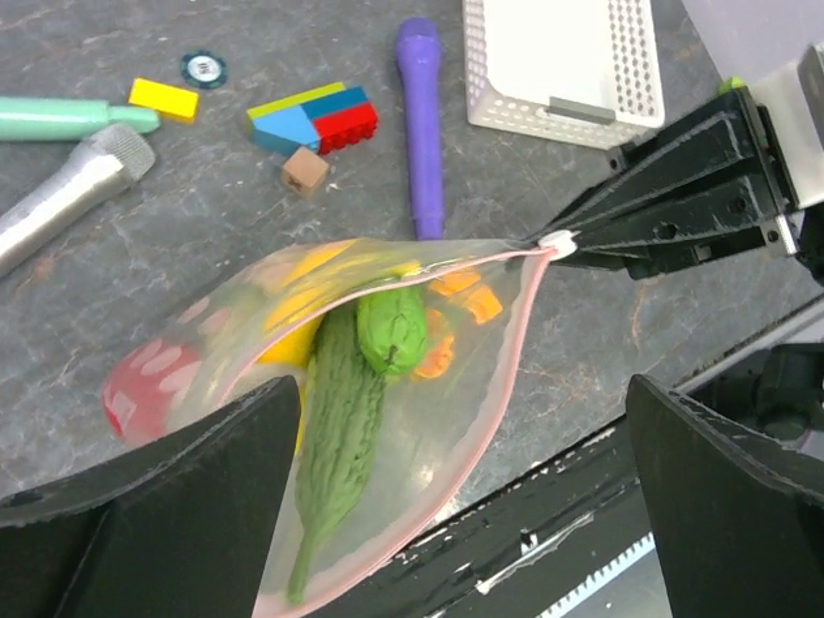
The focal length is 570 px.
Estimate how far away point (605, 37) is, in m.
0.712
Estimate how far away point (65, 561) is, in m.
0.062
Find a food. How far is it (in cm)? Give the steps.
Position in the image: (390, 309)
Edges: (357, 330), (426, 330)
Apparent size = 426 − 357 = 69 px
Physical size ≈ 3.9 cm
Distance from the camera = focal length × physical size / apparent size = 570 × 3.9 / 69 = 32.2 cm
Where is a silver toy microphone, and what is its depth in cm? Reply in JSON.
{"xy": [110, 162], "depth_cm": 43.5}
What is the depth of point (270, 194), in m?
0.520
